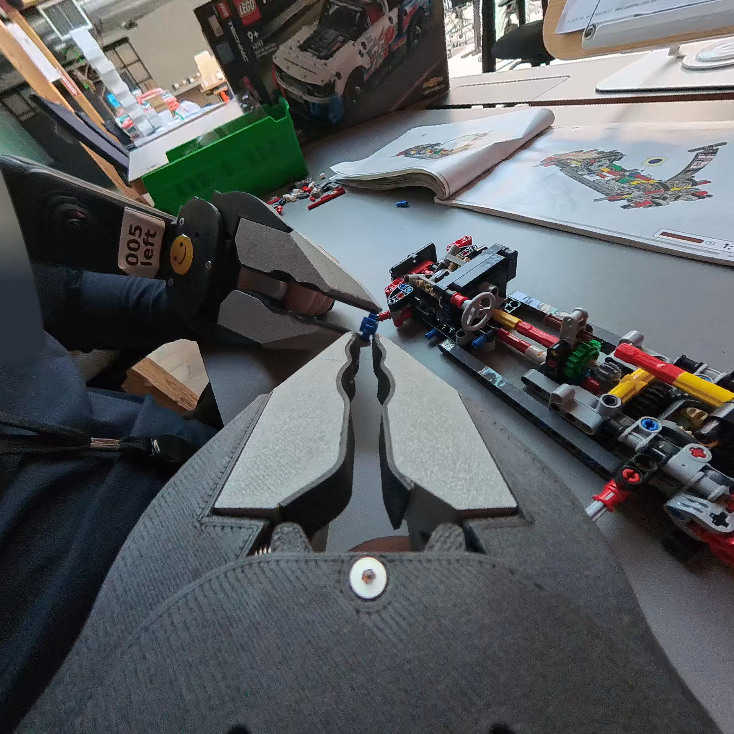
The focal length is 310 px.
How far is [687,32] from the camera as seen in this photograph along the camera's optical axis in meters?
0.263

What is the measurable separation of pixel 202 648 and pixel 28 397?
247 mm

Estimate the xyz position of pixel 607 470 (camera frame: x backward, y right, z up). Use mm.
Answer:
(-135, 105, -45)

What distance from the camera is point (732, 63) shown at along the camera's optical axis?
0.343m

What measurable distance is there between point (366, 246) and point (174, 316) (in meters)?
0.215

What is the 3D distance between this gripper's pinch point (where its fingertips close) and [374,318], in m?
0.011

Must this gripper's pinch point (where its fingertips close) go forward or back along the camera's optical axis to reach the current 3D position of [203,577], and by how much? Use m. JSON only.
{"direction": "back", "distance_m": 0.100}

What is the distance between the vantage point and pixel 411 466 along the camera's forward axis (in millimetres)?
73

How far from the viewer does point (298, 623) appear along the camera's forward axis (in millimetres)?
45

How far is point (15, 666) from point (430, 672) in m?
0.204

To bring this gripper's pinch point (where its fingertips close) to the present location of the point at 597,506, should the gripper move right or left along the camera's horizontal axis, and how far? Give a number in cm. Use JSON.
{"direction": "right", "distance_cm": 9.3}

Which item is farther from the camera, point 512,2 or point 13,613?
point 512,2

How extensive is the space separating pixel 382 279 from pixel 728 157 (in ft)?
0.974

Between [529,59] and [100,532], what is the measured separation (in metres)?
2.546

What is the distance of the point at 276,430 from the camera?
0.272 ft

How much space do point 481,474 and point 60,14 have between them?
669.6 centimetres

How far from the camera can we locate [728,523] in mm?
104

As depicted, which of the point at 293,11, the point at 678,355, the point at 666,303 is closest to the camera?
the point at 678,355

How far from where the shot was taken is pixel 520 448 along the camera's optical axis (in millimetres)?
79

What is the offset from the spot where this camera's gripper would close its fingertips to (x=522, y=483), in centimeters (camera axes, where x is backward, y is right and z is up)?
(8.3, 3.6, -4.0)

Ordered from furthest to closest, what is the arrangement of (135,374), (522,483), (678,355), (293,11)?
1. (135,374)
2. (293,11)
3. (678,355)
4. (522,483)

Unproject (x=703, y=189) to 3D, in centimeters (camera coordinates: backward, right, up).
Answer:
(-23.8, 26.0, 13.7)

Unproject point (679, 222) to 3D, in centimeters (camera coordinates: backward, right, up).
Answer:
(-22.4, 22.8, 10.5)

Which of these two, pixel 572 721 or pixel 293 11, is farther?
pixel 293 11

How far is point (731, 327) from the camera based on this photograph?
0.166 m

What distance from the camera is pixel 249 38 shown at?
597 millimetres

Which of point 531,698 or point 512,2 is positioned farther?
point 512,2
